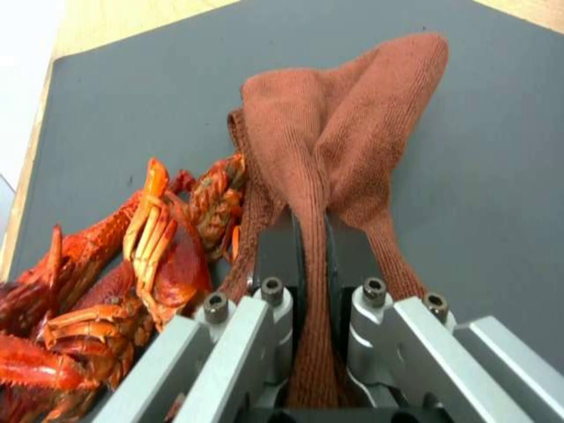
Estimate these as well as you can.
Is the spot at <21, 259> less than 3 inches from the camera? Return a boolean. false
Estimate how far from the lens the towel near <329, 134> is. Tell me briefly. The depth is 6.0 inches.
What distance is there between the spot at <102, 242> and the towel near <329, 134>? Tell me briefly. Just about 4.9 inches.
Depth reading at the spot at <188, 220>? Tell me briefly. The depth is 5.7 inches.
camera-to-spot at <102, 242> minus camera-to-spot at <367, 301>? Tell me briefly. It's 2.4 inches deeper.
Is the camera more than 6.2 inches away from the spot at <269, 233>? Return a boolean. false
